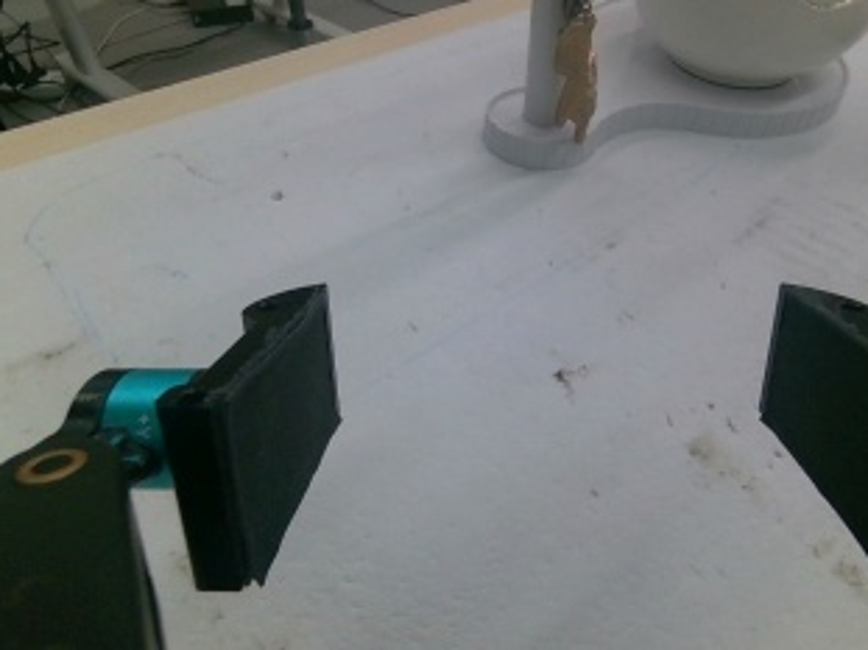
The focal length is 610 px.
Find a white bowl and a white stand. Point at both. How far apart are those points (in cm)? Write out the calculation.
White bowl: at (749, 32), depth: about 29.5 cm
White stand: at (654, 99), depth: about 32.3 cm
Difference across the image: about 4.6 cm
Depth difference = 32.3 - 29.5 = 2.8 cm
Straight-line distance = sqrt(difference across the image^2 + depth difference^2) = sqrt(4.6^2 + 2.8^2) = 5.4 cm
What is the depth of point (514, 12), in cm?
44.4
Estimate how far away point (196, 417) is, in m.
0.068
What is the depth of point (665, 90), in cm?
33.0
